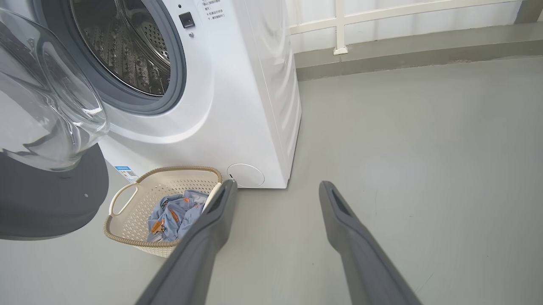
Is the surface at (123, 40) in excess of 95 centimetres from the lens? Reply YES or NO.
NO.

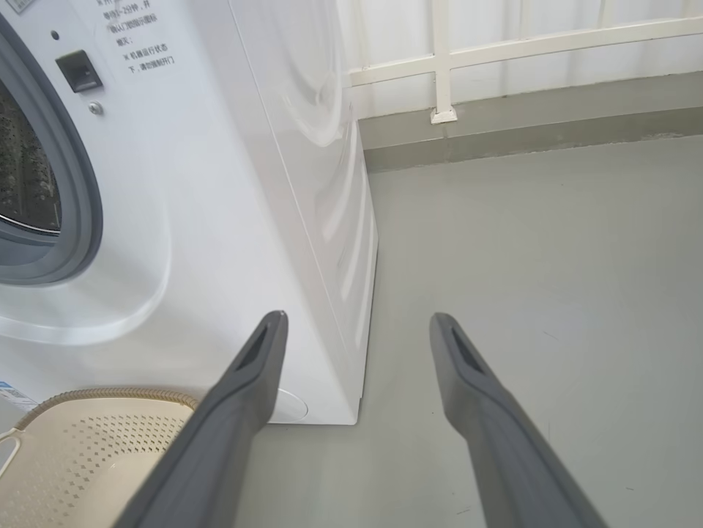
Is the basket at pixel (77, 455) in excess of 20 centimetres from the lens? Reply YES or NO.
YES.

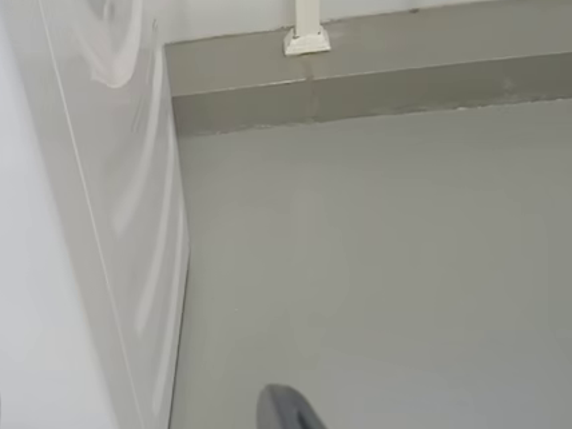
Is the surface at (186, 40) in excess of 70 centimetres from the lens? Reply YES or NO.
YES.

